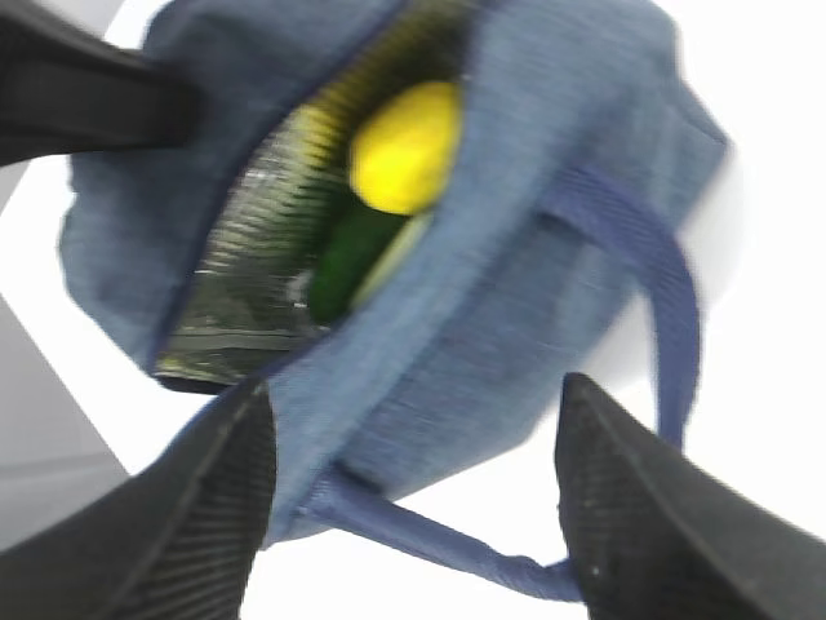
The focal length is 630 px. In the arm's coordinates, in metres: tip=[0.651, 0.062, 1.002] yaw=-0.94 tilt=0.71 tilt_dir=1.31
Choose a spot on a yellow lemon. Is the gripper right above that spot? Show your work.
Yellow lemon: pixel (403, 154)
Where the gripper would land: (532, 393)
Error right in the picture: about -0.072 m
Error up in the picture: about 0.101 m
Picture right, in the arm's axes = (cos(yaw), sin(yaw)) = (cos(-0.94), sin(-0.94)) = (0.590, -0.808)
Picture up, in the arm's axes = (-sin(yaw), cos(yaw)) = (0.808, 0.590)
Move = error right * picture right + error up * picture up = -0.072 * (0.590, -0.808) + 0.101 * (0.808, 0.590) = (0.039, 0.118) m
Target = tip + move = (0.651, 0.062) + (0.039, 0.118) = (0.690, 0.180) m
Distance to move = sqrt(0.039^2 + 0.118^2) = 0.124 m
Lined up (within 0.02 m)? 0.124 >= 0.02, so no
